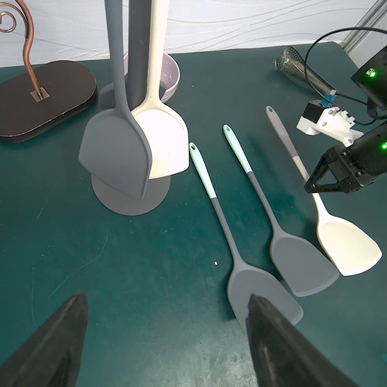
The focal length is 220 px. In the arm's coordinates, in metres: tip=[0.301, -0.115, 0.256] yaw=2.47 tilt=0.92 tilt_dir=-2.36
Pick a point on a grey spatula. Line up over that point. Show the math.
Grey spatula: at (119, 157)
Going straight down, the gripper lands at: (141, 301)
Gap right in the picture ≈ -0.038 m
Gap up in the picture ≈ 0.137 m
Picture right, in the arm's axes = (cos(yaw), sin(yaw)) = (cos(2.47), sin(2.47)) = (-0.783, 0.622)
Picture up, in the arm's axes = (-sin(yaw), cos(yaw)) = (-0.622, -0.783)
Move = gap right × picture right + gap up × picture up = -0.038 × (-0.783, 0.622) + 0.137 × (-0.622, -0.783) = (-0.055, -0.131) m
Target = tip + move = (0.301, -0.115) + (-0.055, -0.131) = (0.246, -0.246) m
Length of the move = √((-0.055)² + (-0.131)²) = 0.142 m
Lined up already (within 0.02 m)? 0.142 ≥ 0.02, so no
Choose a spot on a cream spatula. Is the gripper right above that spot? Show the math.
Cream spatula: at (167, 143)
Going straight down, the gripper lands at: (141, 301)
Gap right in the picture ≈ 0.018 m
Gap up in the picture ≈ 0.160 m
Picture right, in the arm's axes = (cos(yaw), sin(yaw)) = (cos(2.47), sin(2.47)) = (-0.783, 0.622)
Picture up, in the arm's axes = (-sin(yaw), cos(yaw)) = (-0.622, -0.783)
Move = gap right × picture right + gap up × picture up = 0.018 × (-0.783, 0.622) + 0.160 × (-0.622, -0.783) = (-0.114, -0.114) m
Target = tip + move = (0.301, -0.115) + (-0.114, -0.114) = (0.187, -0.229) m
Length of the move = √((-0.114)² + (-0.114)²) = 0.161 m
Lined up (within 0.02 m)? 0.161 ≥ 0.02, so no
